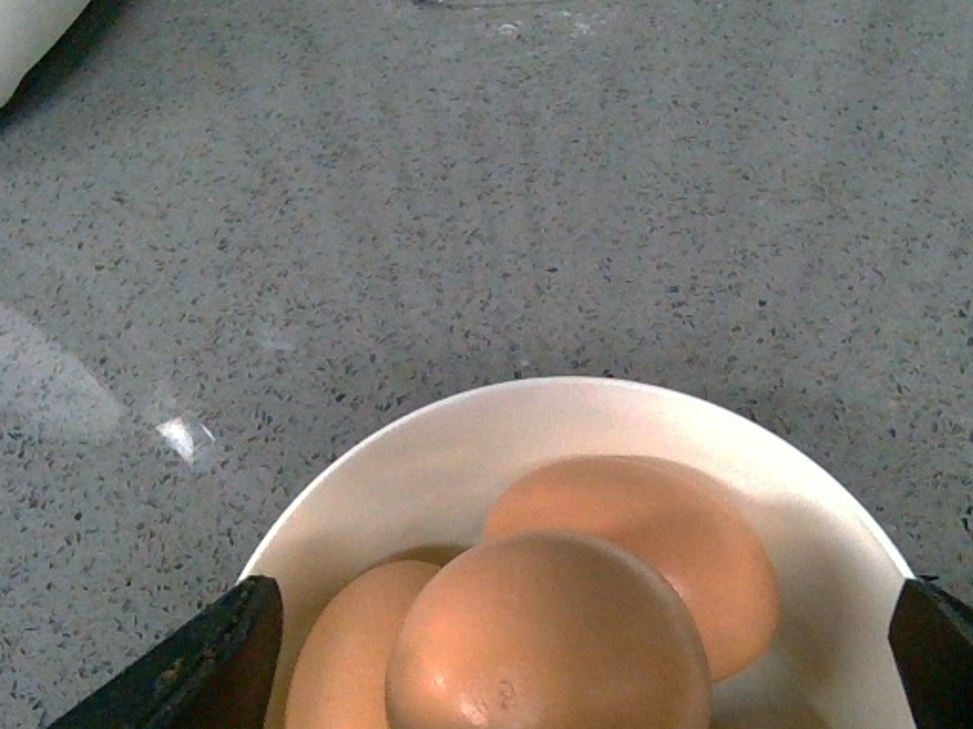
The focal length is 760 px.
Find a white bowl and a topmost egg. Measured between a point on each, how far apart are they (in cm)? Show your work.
White bowl: pixel (814, 519), depth ≈ 12.6 cm
Topmost egg: pixel (550, 718), depth ≈ 8.2 cm
Difference across the image ≈ 4.9 cm
Depth difference = 12.6 - 8.2 = 4.4 cm
Total distance = √(difference across the image² + depth difference²) = √(4.9² + 4.4²) = 6.6 cm
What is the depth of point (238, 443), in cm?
19.7
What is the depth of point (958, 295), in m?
0.201
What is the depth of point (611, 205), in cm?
23.1
